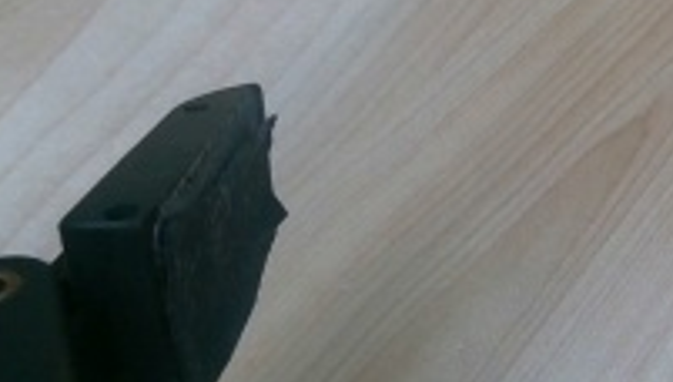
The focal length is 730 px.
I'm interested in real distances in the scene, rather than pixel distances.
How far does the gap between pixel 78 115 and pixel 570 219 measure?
123 millimetres

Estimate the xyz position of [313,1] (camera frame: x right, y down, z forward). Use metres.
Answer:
(-0.006, -0.052, 0.199)

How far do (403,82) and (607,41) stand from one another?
0.208 ft

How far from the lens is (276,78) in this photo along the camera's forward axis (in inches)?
7.49

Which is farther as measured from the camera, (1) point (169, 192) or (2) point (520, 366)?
(2) point (520, 366)

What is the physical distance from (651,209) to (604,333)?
0.04 m

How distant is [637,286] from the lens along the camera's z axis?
6.95 inches

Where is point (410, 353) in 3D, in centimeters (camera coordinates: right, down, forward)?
(1.7, 3.7, 16.8)

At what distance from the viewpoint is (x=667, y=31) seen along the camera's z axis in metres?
0.20

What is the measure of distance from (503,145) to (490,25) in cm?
3.8

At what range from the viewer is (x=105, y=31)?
19.2 centimetres

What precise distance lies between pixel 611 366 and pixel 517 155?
5.8 centimetres

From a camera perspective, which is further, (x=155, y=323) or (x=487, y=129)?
(x=487, y=129)

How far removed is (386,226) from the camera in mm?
178

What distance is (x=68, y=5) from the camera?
0.19 meters

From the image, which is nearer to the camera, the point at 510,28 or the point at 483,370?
the point at 483,370

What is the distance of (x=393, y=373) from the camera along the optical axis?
0.17 metres

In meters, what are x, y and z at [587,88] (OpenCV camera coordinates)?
(0.071, -0.029, 0.195)

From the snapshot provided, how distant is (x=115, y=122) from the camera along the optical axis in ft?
0.60

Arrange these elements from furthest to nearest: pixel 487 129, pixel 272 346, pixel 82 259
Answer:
pixel 487 129 → pixel 272 346 → pixel 82 259

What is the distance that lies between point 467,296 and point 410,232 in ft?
0.07

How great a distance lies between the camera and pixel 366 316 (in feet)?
0.56

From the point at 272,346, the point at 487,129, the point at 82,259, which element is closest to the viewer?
the point at 82,259
